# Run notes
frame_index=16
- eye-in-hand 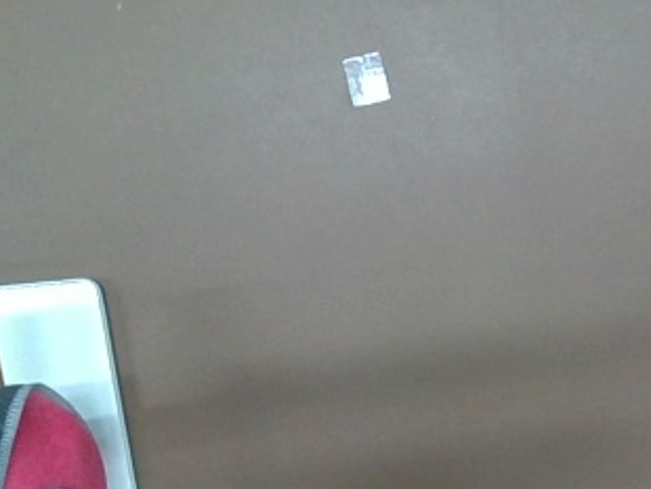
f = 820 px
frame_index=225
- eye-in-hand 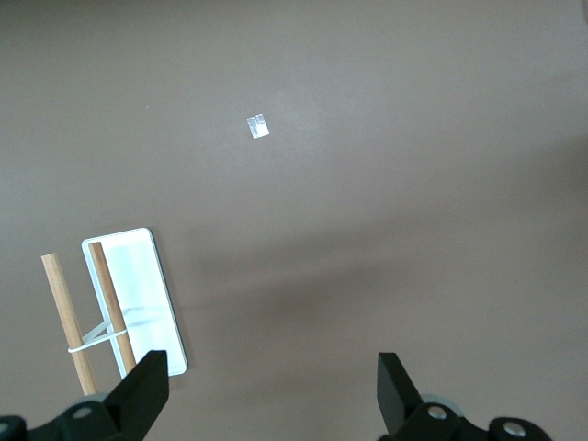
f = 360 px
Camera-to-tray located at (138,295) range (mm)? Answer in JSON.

{"estimate_mm": 544}

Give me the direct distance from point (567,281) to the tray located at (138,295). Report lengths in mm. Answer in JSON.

{"estimate_mm": 658}

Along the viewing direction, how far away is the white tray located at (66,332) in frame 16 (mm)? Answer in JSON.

{"estimate_mm": 575}

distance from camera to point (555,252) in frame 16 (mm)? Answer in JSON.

{"estimate_mm": 524}

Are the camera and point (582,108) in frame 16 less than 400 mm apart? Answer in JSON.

{"estimate": false}

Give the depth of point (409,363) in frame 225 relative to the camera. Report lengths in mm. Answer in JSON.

{"estimate_mm": 560}

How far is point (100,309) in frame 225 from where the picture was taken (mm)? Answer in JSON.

{"estimate_mm": 548}

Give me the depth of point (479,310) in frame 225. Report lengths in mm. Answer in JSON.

{"estimate_mm": 547}

